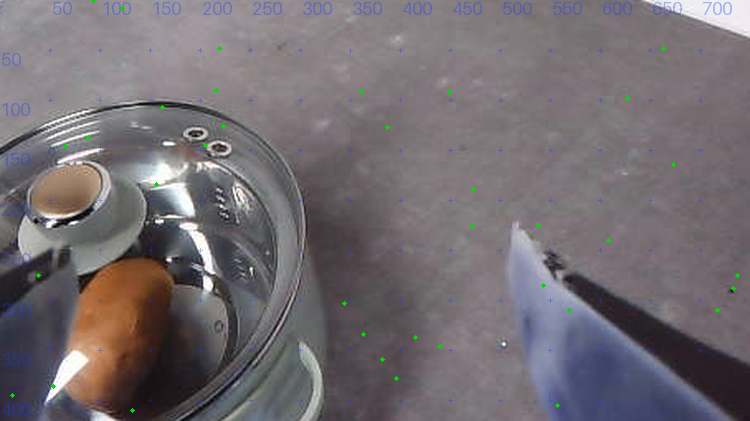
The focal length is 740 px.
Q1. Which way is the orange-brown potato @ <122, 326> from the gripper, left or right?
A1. left

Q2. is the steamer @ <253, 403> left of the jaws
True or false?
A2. true

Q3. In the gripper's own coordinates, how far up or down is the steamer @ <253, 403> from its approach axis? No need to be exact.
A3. down: 20 centimeters

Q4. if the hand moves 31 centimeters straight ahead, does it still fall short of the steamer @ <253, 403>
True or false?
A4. false

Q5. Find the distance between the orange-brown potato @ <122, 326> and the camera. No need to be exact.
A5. 43 centimeters

